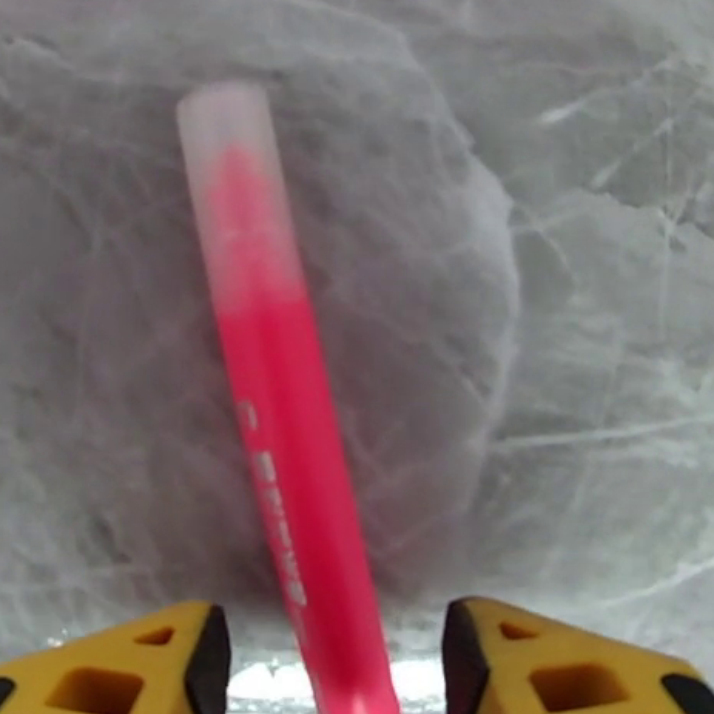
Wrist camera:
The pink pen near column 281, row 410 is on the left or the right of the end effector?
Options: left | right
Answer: left
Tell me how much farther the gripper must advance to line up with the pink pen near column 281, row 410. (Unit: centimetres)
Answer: 2.2 centimetres.
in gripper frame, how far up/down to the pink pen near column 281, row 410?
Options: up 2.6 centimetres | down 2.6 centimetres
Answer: up 2.6 centimetres
